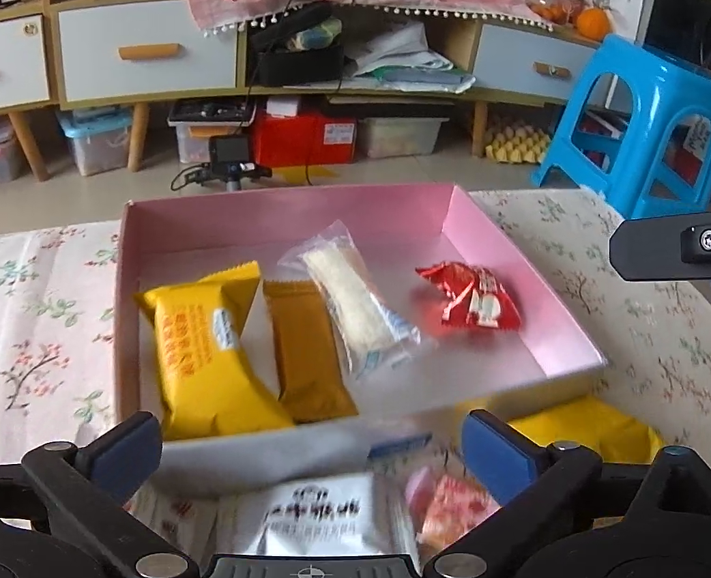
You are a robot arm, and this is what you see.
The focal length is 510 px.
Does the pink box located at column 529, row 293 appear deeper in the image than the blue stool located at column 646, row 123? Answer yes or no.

No.

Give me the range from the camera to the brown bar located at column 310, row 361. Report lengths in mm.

About 278 mm.

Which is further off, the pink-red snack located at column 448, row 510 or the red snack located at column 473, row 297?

The red snack.

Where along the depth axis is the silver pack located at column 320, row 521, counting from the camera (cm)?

About 19.9 cm.

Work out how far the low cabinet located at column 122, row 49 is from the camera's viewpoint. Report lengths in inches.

About 33.4 in.

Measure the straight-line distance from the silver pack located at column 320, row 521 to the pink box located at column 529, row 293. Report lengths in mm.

About 201 mm.

